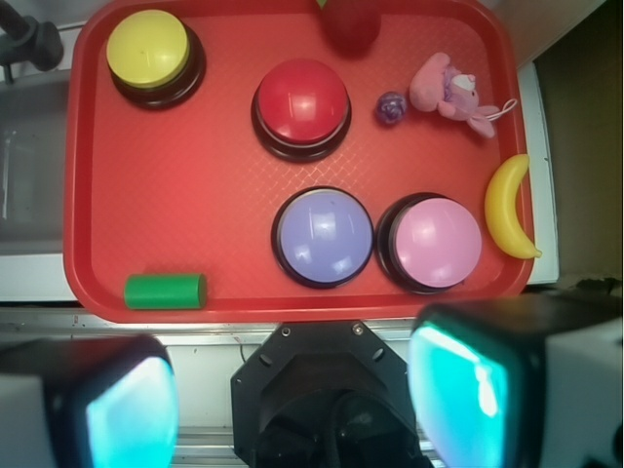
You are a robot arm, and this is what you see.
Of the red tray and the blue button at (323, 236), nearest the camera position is the blue button.
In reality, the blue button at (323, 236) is 8 cm wide.
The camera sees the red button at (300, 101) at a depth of 25 cm.
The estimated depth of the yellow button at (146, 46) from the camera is 26 cm.
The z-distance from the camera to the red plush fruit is 26 cm.
